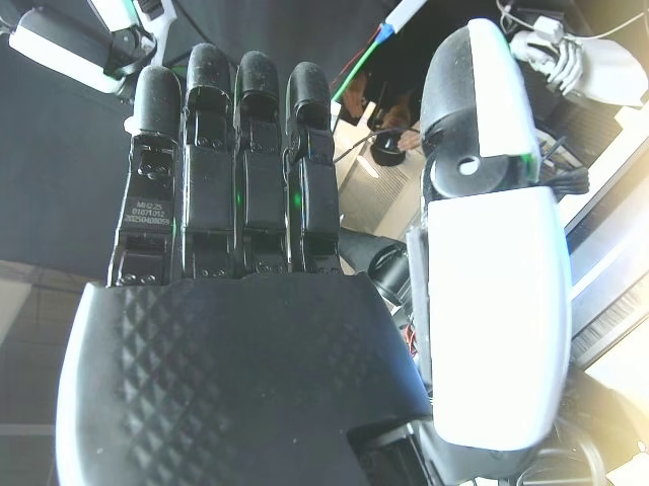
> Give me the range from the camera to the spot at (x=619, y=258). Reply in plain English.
13.3 inches or so.
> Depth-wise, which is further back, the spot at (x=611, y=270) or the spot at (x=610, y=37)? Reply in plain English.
I'd go with the spot at (x=610, y=37).
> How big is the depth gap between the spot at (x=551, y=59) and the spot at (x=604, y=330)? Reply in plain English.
By about 17.5 inches.
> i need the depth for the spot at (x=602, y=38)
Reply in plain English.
Estimated at 27.3 inches.
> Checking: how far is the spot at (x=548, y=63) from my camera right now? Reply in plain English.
Depth: 31.3 inches.
